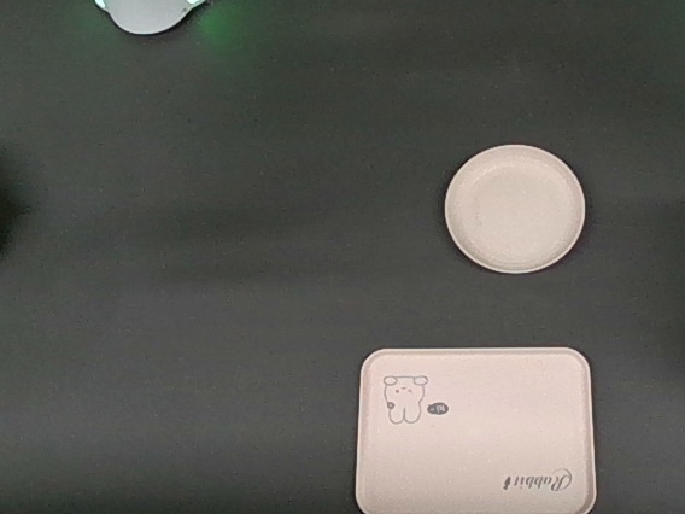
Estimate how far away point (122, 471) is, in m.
1.027
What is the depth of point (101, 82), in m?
1.240
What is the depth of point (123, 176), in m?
1.182
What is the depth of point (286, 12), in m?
1.273
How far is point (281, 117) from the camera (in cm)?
120.1
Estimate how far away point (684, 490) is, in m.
0.989
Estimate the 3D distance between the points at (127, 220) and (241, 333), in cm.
25.8
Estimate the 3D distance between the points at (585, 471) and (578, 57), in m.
0.620
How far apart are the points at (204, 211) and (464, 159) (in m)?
0.390
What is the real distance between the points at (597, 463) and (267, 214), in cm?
57.9
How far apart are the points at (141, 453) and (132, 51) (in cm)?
63.8
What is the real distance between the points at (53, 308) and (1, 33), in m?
0.501
